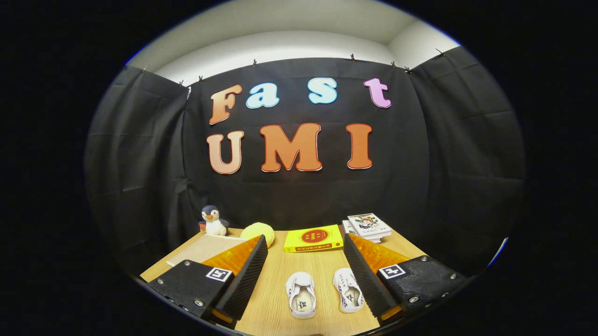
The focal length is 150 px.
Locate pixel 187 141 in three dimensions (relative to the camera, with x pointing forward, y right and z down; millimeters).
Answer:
(895, -883, -284)

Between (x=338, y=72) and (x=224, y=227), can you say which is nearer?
(x=224, y=227)

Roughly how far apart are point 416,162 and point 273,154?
928mm

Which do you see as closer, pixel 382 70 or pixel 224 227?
pixel 224 227

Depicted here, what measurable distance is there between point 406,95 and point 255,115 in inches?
43.70

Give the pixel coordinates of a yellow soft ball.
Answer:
(258, 232)

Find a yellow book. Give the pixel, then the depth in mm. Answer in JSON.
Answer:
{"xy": [314, 238], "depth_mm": 615}

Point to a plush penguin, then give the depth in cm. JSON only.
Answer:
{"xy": [213, 220], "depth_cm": 64.1}

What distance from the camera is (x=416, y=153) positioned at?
0.822m

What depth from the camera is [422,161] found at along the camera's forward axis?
2.696 feet

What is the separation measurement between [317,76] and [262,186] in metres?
0.901

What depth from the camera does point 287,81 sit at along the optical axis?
2.748 ft

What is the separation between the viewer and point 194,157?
0.906 metres

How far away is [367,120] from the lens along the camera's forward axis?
82.9 cm

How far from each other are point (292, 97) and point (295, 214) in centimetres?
81.8

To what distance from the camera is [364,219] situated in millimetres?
694

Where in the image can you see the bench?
(275, 294)

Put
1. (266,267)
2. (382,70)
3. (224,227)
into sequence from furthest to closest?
(382,70) → (224,227) → (266,267)

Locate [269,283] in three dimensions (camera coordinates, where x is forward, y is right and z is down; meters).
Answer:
(0.369, -0.113, 0.410)

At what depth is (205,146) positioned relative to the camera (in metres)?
0.904

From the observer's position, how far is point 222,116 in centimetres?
87.2

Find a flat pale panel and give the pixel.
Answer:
(212,247)
